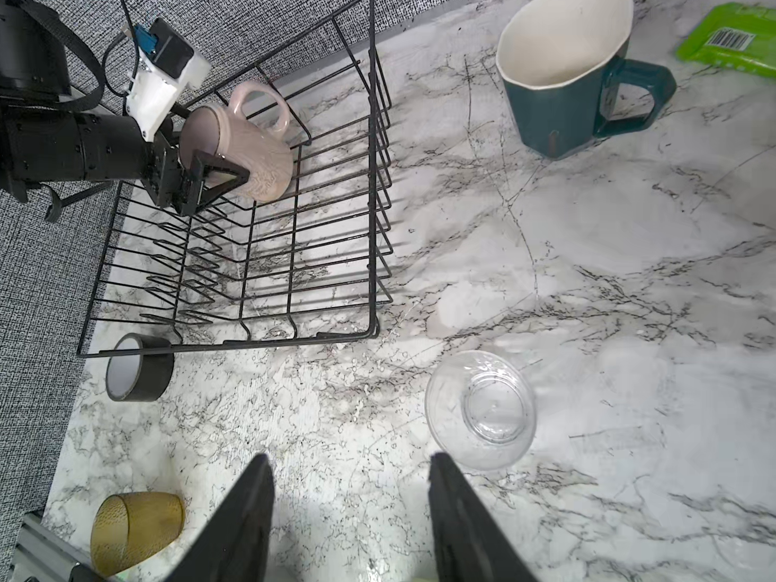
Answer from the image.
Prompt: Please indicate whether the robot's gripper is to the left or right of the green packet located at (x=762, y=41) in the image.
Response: left

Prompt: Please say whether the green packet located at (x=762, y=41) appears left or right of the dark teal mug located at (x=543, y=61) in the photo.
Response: right

